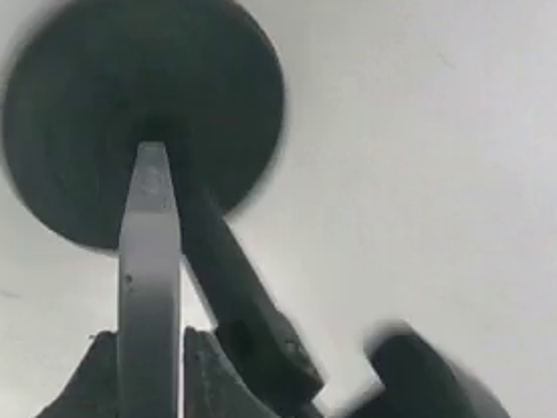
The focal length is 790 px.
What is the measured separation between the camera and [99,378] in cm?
11.0

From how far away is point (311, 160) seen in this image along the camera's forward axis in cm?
34.6

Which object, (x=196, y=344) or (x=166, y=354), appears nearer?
(x=166, y=354)

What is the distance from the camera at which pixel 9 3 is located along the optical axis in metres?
0.305

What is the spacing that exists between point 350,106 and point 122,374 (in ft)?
0.855

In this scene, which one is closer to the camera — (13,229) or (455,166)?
(13,229)

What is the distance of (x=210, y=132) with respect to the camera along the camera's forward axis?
31.2 centimetres

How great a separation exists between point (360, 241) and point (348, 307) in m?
0.031

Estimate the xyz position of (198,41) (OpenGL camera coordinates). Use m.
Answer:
(-0.032, 0.066, -0.313)

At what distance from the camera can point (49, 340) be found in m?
0.327

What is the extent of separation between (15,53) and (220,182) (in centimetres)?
9.7

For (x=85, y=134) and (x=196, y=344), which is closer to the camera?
(x=196, y=344)

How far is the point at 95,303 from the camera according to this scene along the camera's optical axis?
33.0 centimetres

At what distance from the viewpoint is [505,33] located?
360 millimetres

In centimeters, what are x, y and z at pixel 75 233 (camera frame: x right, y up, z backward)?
(-8.2, -1.0, -31.0)

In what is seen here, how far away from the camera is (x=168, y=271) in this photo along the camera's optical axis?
0.104 metres

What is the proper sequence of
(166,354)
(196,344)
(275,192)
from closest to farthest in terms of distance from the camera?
(166,354) → (196,344) → (275,192)

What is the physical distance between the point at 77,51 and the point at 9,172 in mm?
55

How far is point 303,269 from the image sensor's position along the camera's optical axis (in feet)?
1.154

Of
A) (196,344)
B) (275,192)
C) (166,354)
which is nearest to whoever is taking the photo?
(166,354)

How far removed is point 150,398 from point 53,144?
22.5cm

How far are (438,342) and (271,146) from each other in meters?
0.126

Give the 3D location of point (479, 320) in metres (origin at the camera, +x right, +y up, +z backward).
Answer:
(0.091, -0.052, -0.377)
